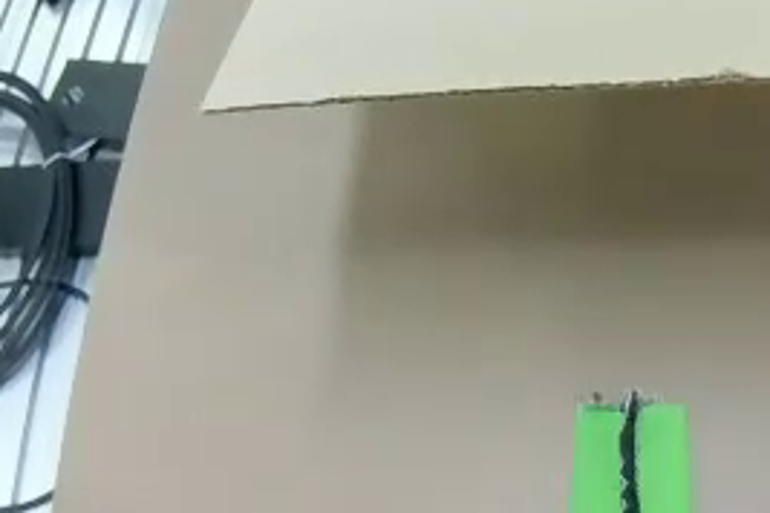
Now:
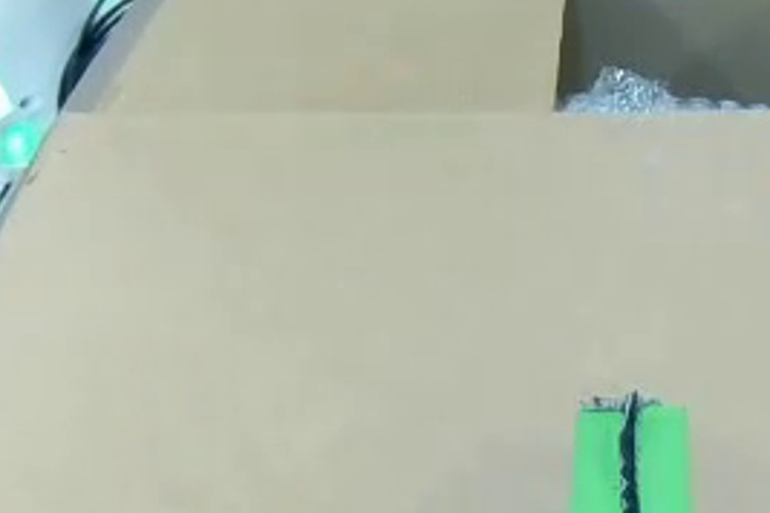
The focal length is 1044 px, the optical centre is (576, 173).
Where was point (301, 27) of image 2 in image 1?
out of view
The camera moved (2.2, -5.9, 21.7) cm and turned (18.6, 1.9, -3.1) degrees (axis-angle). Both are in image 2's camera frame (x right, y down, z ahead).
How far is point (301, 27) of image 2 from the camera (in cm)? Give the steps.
Match in image 1: out of view, so can't triangulate
Estimated depth ~ 28.2 cm
